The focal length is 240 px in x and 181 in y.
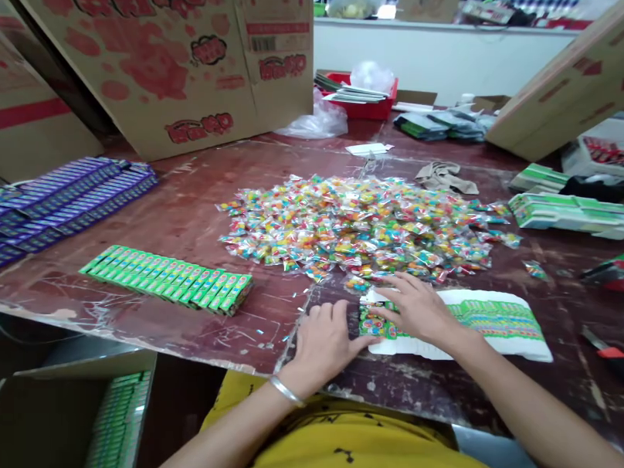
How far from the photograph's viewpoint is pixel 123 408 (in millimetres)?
795

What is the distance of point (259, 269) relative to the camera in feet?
1.64

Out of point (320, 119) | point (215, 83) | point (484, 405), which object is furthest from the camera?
point (320, 119)

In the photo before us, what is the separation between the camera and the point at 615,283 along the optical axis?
0.45 m

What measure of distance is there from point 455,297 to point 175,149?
3.322 ft

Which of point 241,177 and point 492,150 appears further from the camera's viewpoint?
point 492,150

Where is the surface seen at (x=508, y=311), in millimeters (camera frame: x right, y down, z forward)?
(354, 185, 402)

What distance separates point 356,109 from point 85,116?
112.8 centimetres

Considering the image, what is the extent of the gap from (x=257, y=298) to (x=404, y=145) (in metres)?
0.95

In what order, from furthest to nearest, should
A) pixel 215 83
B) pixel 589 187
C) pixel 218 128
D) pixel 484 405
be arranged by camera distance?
1. pixel 218 128
2. pixel 215 83
3. pixel 589 187
4. pixel 484 405

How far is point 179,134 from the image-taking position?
864 mm

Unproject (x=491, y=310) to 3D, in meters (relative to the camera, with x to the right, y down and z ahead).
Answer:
(0.322, 0.182, 0.402)

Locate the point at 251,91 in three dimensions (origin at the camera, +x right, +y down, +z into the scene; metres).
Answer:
(-0.204, -0.654, 0.900)

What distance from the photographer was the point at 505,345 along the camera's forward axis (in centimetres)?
35.6

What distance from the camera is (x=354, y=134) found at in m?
1.10

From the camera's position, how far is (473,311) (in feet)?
1.30

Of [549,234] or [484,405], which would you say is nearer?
[484,405]

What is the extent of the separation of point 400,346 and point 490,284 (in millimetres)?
266

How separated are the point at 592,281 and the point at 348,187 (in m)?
0.57

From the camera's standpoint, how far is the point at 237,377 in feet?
1.50

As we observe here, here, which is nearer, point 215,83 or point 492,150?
point 215,83

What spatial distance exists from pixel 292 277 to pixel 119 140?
1071 millimetres

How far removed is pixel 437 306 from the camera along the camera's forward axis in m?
0.34
